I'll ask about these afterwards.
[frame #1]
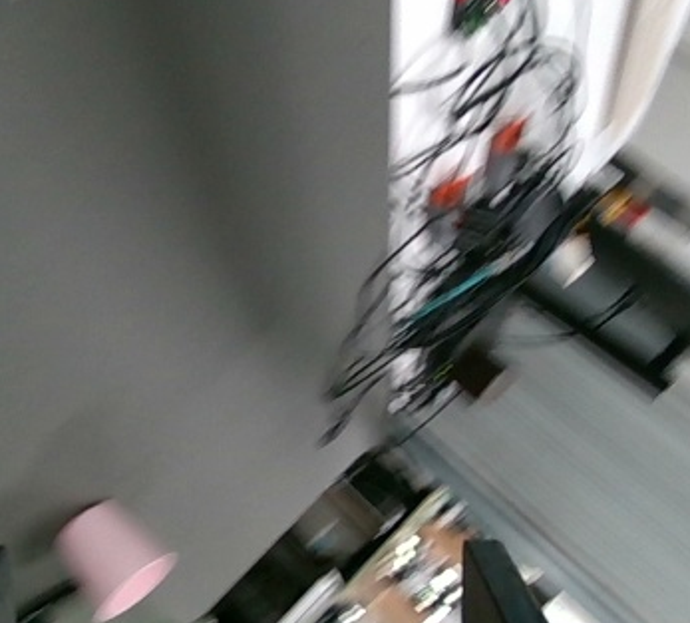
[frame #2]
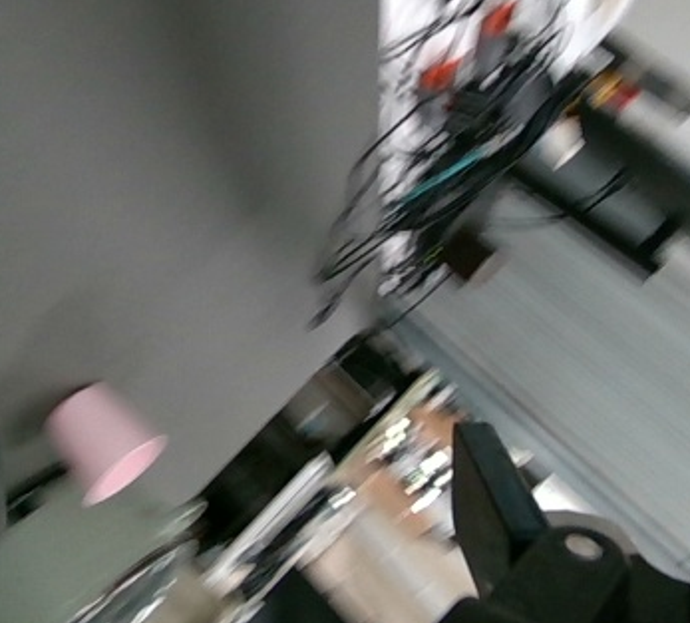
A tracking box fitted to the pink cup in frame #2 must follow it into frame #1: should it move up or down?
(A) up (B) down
B
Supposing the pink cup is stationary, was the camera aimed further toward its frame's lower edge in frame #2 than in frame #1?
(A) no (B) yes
B
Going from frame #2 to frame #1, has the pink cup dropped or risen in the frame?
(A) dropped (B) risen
A
